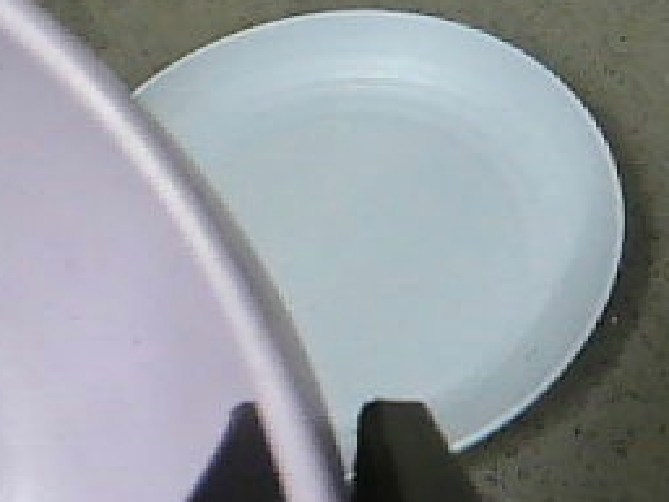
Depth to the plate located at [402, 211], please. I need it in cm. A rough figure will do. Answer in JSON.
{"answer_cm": 50}
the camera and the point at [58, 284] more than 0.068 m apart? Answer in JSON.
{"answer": true}
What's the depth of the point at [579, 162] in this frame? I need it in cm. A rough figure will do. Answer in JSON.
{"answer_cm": 48}
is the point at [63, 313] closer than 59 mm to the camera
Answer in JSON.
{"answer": false}
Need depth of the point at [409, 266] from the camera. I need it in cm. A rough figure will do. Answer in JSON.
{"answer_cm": 49}
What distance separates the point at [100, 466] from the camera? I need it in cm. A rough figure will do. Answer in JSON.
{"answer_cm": 15}
